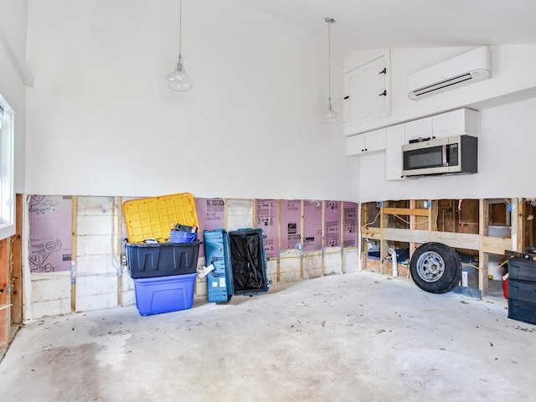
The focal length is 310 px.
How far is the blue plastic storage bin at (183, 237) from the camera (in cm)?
373.4
